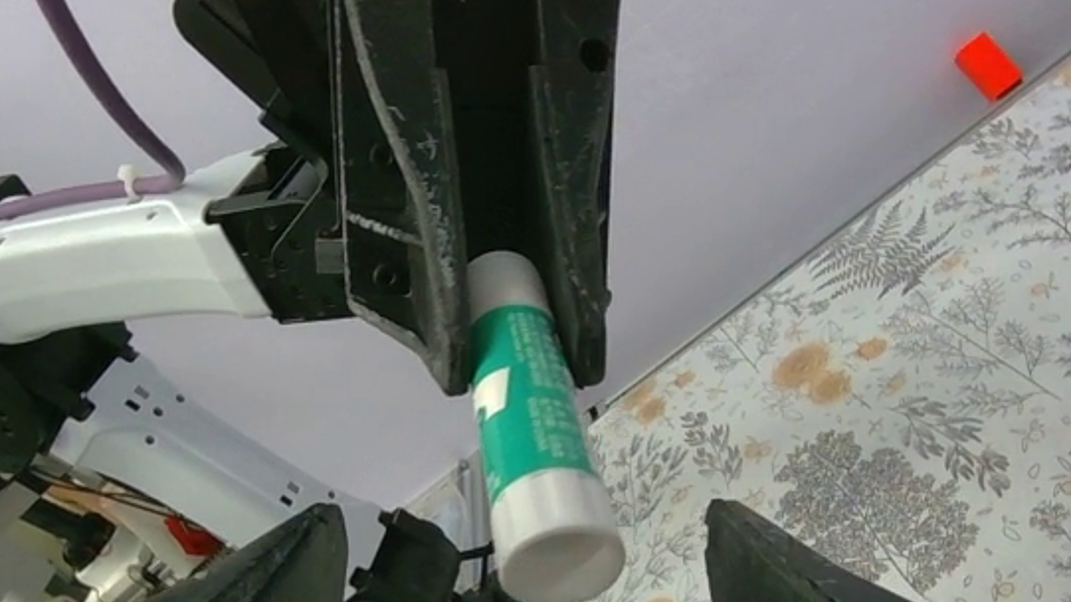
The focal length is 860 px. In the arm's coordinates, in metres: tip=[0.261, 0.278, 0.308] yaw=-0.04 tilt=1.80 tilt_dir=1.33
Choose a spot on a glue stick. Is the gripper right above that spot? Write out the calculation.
Glue stick: at (559, 551)
Going straight down, the gripper lands at: (524, 516)
Gap right in the image ≈ 0.011 m
Gap up in the image ≈ -0.020 m
Image right, in the arm's axes = (cos(yaw), sin(yaw)) = (cos(-0.04), sin(-0.04)) = (0.999, -0.040)
Image up, in the arm's axes = (-sin(yaw), cos(yaw)) = (0.040, 0.999)
Move = gap right * image right + gap up * image up = 0.011 * (0.999, -0.040) + (-0.020) * (0.040, 0.999) = (0.010, -0.020) m
Goal = tip + move = (0.261, 0.278) + (0.010, -0.020) = (0.271, 0.258) m
Length of the move = sqrt(0.010^2 + (-0.020)^2) = 0.022 m
Lined up (within 0.02 m)? 0.022 >= 0.02, so no
